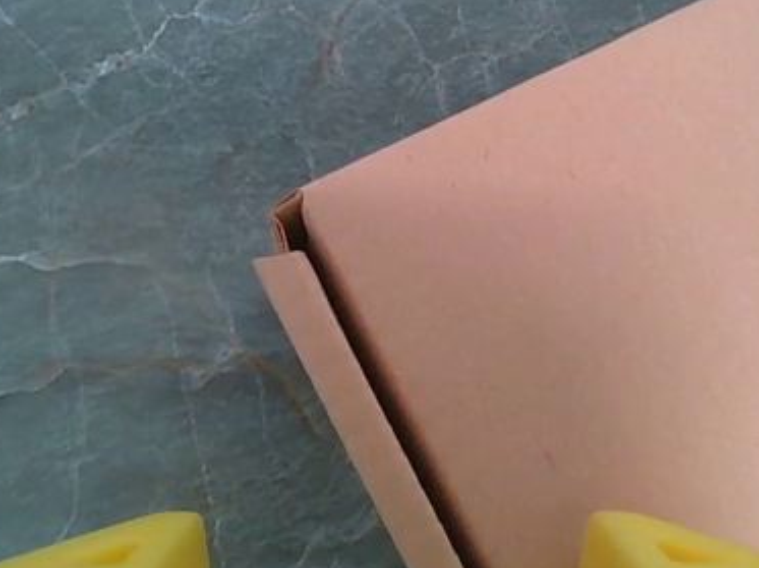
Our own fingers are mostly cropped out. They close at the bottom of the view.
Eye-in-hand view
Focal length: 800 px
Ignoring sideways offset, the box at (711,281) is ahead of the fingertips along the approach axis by 2.2cm.
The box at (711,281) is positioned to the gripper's right.
